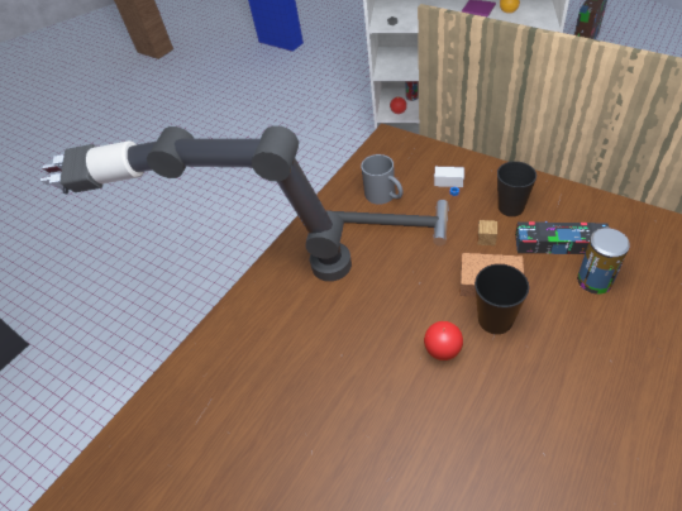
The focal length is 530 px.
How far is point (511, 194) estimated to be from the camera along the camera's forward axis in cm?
104.9

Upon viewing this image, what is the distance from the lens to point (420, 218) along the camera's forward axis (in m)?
1.106

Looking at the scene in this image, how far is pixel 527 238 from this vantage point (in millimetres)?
1016

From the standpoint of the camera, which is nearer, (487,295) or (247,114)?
(487,295)

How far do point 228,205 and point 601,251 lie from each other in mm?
1582

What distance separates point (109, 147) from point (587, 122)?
109.2 centimetres

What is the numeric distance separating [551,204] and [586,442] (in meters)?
0.526

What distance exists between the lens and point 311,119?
2.478 metres

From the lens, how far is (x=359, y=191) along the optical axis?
1217mm

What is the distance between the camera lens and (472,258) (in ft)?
3.285

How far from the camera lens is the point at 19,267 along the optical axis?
6.824 ft

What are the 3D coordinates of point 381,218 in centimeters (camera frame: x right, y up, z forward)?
(8.9, 8.0, 112.3)

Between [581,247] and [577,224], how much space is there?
0.049 m

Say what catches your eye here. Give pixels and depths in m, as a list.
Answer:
- cube [487, 233]: 1.042 m
- cup [514, 195]: 1.050 m
- box [554, 237]: 1.009 m
- hammer [405, 220]: 1.112 m

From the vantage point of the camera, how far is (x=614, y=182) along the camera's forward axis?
4.479 feet

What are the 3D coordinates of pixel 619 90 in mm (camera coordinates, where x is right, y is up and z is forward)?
(663, 394, 1184)

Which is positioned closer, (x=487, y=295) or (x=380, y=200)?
(x=487, y=295)

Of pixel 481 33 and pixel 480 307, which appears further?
pixel 481 33
